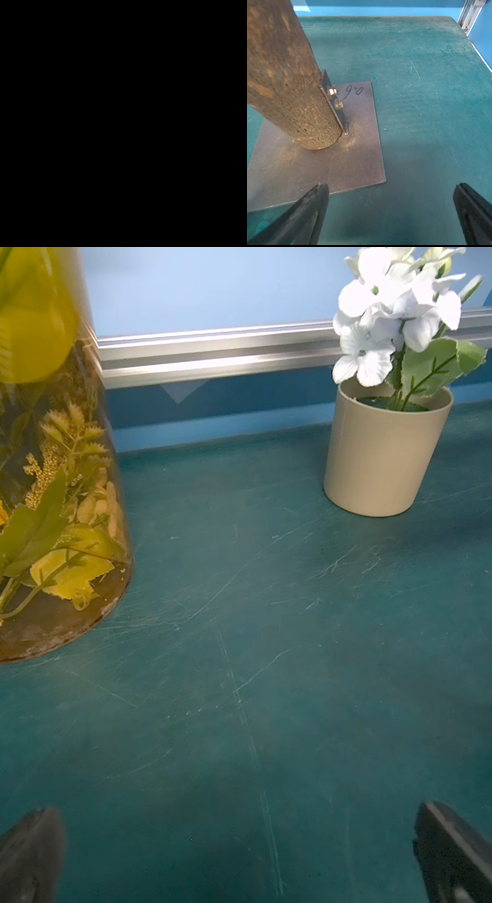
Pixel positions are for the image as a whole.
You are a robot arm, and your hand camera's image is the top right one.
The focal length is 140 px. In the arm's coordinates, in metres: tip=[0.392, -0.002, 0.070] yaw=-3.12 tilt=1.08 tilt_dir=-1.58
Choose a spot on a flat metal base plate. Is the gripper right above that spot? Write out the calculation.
Flat metal base plate: at (319, 165)
Spot straight below the gripper: (384, 206)
Gap right in the image ≈ -0.077 m
Gap up in the image ≈ 0.038 m
Image right, in the arm's axes = (cos(yaw), sin(yaw)) = (cos(-3.12), sin(-3.12)) = (-1.000, -0.022)
Image up, in the arm's axes = (-sin(yaw), cos(yaw)) = (0.022, -1.000)
Move = gap right × image right + gap up × image up = -0.077 × (-1.000, -0.022) + 0.038 × (0.022, -1.000) = (0.078, -0.036) m
New position = tip + move = (0.392, -0.002) + (0.078, -0.036) = (0.470, -0.038) m
Length of the move = √(0.078² + (-0.036)²) = 0.086 m
Lined up (within 0.02 m)? 0.086 ≥ 0.02, so no
